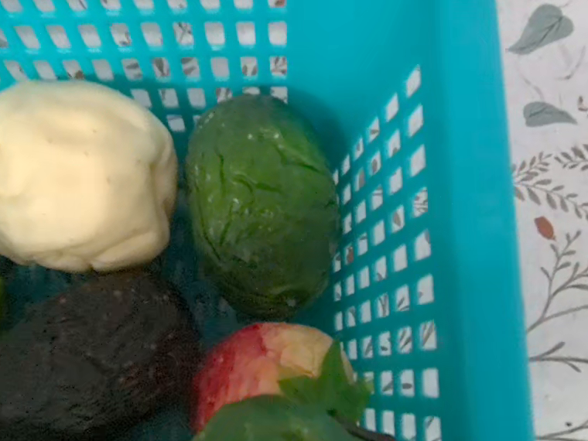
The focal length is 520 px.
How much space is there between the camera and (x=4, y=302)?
0.20m

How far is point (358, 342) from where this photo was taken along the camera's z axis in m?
0.17

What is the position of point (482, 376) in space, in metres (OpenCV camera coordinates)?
(0.038, 0.030, 0.106)

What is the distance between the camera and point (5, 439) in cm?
15.0

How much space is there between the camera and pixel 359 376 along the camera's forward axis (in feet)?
0.55

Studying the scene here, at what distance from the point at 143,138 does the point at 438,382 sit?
0.369 feet

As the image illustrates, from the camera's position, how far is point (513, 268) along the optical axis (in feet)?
0.37

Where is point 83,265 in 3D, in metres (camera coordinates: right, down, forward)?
(-0.071, 0.015, 0.173)

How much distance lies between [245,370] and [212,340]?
6.0 centimetres

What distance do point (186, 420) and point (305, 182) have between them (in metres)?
0.10

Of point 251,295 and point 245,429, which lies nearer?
point 245,429

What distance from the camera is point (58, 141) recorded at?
0.16 meters

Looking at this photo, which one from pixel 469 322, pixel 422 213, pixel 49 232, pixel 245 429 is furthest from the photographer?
pixel 49 232

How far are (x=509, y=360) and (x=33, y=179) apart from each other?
0.14 metres

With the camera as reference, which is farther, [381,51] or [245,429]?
[381,51]

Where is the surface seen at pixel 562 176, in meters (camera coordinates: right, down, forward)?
(0.115, -0.016, 0.231)

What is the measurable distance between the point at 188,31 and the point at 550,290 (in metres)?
0.17

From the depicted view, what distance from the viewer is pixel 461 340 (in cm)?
10.9

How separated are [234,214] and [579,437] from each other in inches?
6.22

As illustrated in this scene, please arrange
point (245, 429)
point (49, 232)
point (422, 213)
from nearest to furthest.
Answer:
point (245, 429), point (422, 213), point (49, 232)

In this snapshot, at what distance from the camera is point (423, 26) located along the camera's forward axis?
0.14 m

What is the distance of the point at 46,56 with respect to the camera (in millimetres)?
184

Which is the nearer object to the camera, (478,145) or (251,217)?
(478,145)
